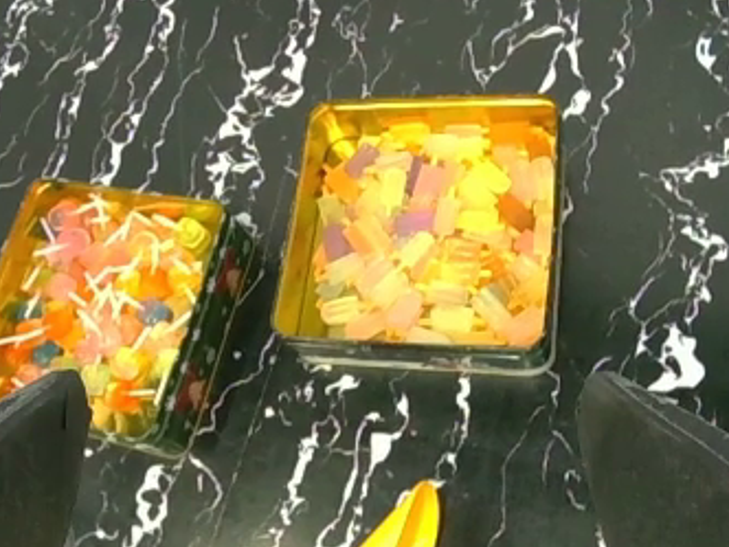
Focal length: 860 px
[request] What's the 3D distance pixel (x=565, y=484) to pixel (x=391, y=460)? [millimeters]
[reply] roughly 106 millimeters
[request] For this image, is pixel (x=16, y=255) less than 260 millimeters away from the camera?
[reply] Nope
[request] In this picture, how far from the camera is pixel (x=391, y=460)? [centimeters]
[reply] Estimated at 53.9 centimeters.
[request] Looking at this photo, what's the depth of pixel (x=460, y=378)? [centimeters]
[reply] Around 54.7 centimeters.
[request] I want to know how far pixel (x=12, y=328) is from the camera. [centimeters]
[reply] Pixel (x=12, y=328) sits about 62.7 centimeters away.
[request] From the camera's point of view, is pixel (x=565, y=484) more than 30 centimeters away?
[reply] Yep
